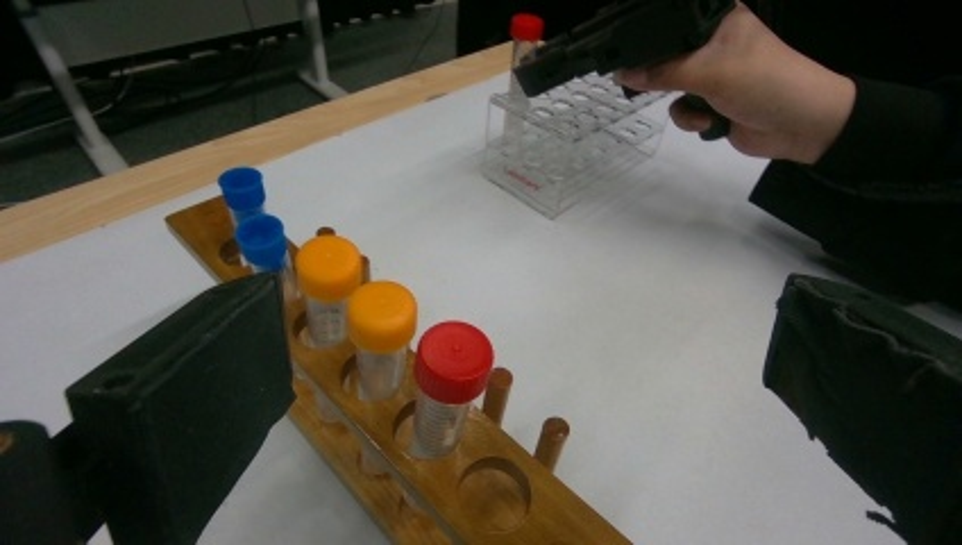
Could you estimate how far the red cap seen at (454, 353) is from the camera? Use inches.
Depth: 5.1 in.
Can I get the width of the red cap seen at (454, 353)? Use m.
I'd estimate 0.020 m.
